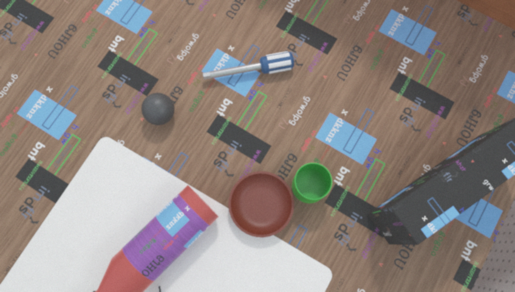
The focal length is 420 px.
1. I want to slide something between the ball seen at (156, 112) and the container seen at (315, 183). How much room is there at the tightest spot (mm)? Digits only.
178
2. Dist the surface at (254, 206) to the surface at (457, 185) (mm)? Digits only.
238
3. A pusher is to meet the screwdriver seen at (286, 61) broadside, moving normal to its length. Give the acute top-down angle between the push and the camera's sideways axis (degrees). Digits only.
80
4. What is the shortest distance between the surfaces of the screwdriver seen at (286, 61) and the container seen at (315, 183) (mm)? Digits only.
138
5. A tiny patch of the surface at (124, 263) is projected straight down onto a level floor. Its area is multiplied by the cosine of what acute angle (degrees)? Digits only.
18
